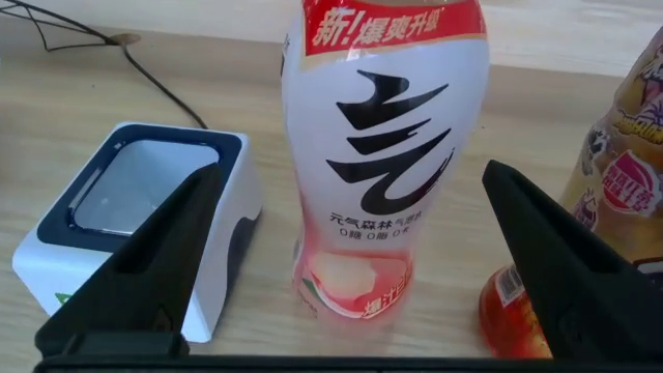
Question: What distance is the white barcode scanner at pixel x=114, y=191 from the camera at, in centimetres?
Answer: Estimated at 16.9 centimetres.

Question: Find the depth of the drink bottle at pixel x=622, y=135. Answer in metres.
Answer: I'd say 0.108 metres.

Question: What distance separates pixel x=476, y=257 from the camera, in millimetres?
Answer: Roughly 223 millimetres.

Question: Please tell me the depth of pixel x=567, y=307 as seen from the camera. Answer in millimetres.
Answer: I'd estimate 79 millimetres.

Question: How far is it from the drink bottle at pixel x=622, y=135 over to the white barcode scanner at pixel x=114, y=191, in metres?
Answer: ~0.211 metres

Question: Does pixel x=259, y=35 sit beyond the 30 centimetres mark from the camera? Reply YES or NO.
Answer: YES

